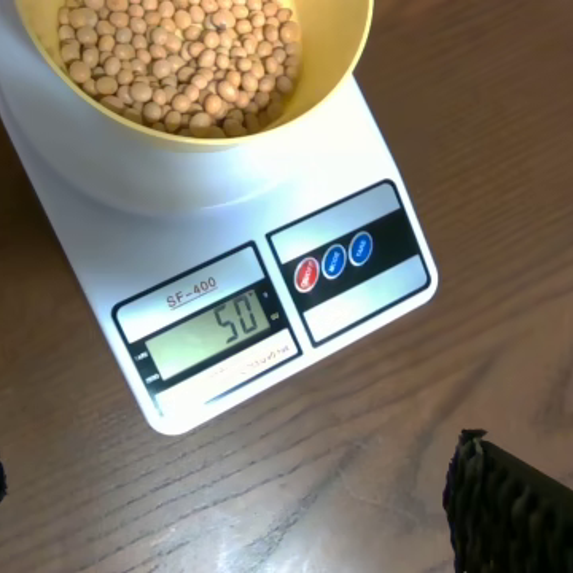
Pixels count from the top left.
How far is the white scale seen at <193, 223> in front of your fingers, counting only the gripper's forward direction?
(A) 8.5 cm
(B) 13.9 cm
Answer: B
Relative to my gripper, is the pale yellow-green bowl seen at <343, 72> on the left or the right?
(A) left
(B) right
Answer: B
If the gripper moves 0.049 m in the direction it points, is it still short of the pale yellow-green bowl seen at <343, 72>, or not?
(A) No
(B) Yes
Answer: B
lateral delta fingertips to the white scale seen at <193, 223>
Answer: Left by 1.6 cm.
